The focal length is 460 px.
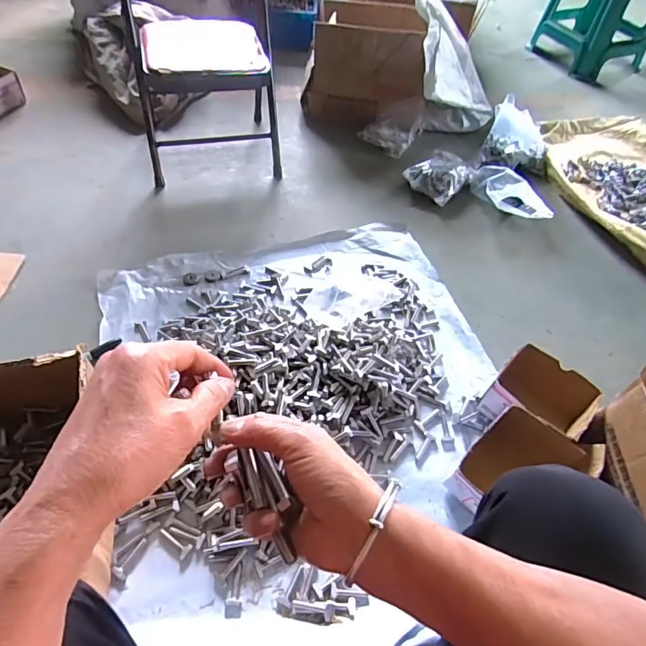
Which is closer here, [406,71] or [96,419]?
[96,419]

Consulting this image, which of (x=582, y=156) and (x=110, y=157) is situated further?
(x=582, y=156)

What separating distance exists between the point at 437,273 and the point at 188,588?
0.771 m

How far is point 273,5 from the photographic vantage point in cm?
169.6

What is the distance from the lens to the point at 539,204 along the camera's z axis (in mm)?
1143

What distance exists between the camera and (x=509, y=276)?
3.338 ft

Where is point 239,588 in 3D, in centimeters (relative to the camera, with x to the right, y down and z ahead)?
(-11.3, 36.1, 62.9)

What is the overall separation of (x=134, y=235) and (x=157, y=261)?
11.4 cm

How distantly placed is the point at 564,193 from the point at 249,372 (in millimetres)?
986

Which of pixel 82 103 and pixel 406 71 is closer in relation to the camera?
pixel 406 71

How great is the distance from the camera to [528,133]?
4.157 feet

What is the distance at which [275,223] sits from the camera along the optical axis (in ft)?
3.682

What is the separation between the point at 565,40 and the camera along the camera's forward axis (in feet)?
5.729

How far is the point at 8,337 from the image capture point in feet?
2.796

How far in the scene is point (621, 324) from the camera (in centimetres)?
97.7

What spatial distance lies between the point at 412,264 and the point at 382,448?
46.2cm

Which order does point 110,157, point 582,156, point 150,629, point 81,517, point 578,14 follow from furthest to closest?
point 578,14 → point 582,156 → point 110,157 → point 150,629 → point 81,517

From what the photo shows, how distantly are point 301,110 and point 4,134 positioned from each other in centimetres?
84.0

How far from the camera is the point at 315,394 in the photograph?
0.766 metres

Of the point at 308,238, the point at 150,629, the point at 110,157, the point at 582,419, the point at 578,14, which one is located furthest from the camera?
the point at 578,14

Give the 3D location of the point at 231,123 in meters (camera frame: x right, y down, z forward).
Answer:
(-0.279, -0.607, 1.403)

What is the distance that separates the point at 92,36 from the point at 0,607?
163.3 centimetres

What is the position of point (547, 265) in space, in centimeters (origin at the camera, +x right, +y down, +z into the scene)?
(50.9, -13.1, 104.5)
